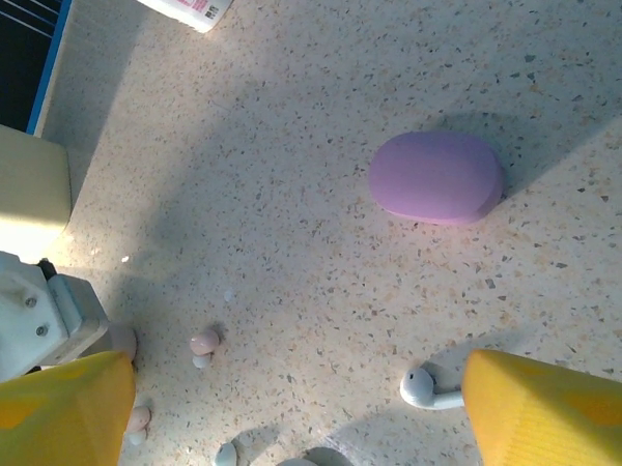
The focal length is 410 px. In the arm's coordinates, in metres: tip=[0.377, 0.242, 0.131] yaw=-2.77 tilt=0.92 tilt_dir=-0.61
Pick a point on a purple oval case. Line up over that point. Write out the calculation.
Purple oval case: pixel (435, 176)
Spot straight below the gripper: (451, 350)
Gap right in the picture: about 0.010 m (as if seen from straight overhead; perspective puts the point's pixel left of the landing spot)
Gap up in the picture: about 0.075 m
Picture right, in the arm's axes = (cos(yaw), sin(yaw)) = (cos(-2.77), sin(-2.77)) = (-0.932, -0.363)
Picture up, in the arm's axes = (-sin(yaw), cos(yaw)) = (0.363, -0.932)
Move = gap right * picture right + gap up * picture up = 0.010 * (-0.932, -0.363) + 0.075 * (0.363, -0.932) = (0.018, -0.074) m
New position = tip + move = (0.377, 0.242) + (0.018, -0.074) = (0.395, 0.168) m
Distance to move = sqrt(0.018^2 + (-0.074)^2) = 0.076 m
Already lined up (within 0.02 m)? 0.076 >= 0.02, so no
